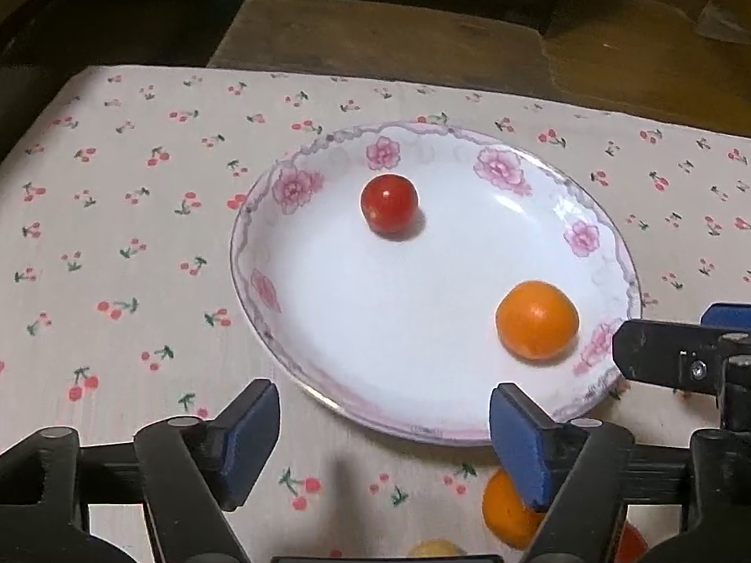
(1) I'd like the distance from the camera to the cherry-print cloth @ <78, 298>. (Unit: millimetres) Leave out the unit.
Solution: 248
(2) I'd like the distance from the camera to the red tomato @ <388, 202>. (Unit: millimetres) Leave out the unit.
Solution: 282
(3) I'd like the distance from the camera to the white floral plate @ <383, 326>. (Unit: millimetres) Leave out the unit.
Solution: 258
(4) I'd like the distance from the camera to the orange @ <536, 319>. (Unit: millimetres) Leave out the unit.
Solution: 241
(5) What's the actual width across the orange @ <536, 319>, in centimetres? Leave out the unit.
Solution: 3.5
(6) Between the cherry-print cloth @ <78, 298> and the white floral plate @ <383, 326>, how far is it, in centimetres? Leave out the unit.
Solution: 14.4
